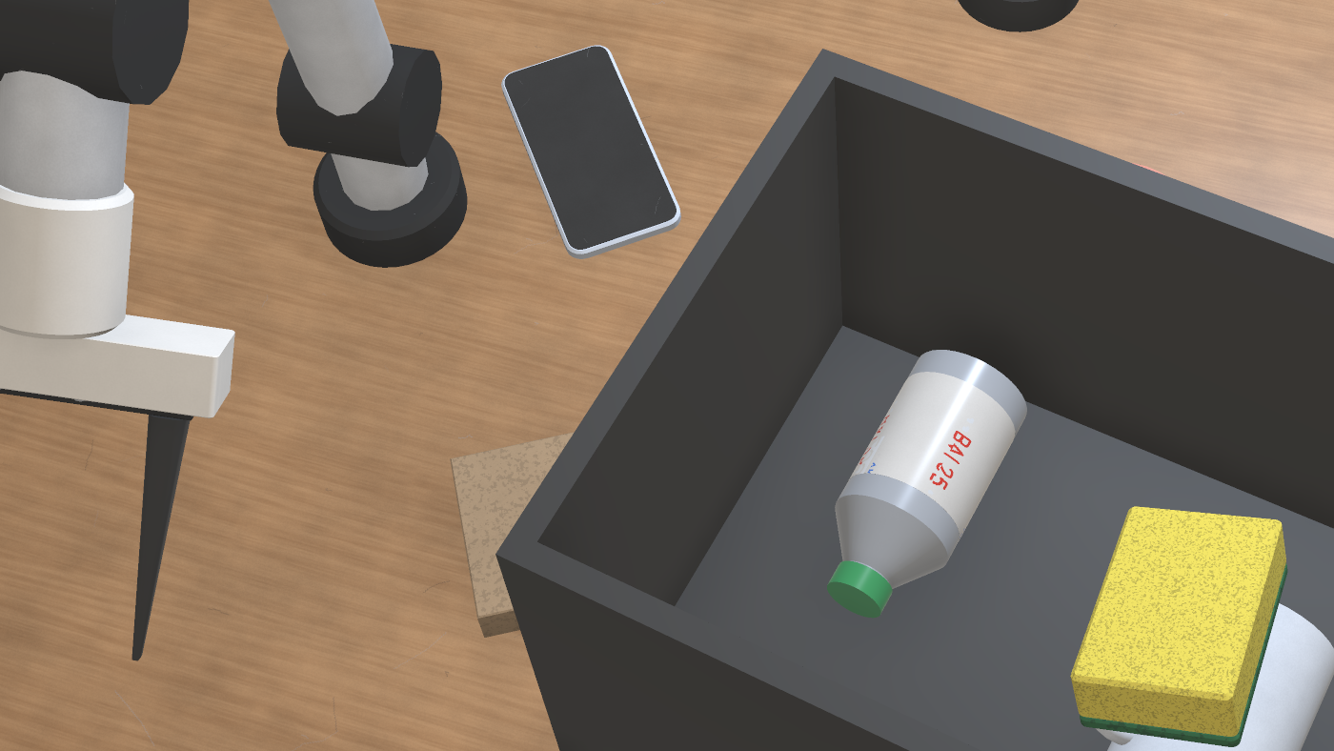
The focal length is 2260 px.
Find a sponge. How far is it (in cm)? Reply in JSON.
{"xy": [1182, 625], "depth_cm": 99.3}
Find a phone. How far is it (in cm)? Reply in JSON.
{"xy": [590, 152], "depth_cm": 131.7}
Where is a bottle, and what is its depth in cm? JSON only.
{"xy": [922, 476], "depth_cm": 112.2}
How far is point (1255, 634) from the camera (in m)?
0.990
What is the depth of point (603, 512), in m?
1.008
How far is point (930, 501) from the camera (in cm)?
111.8
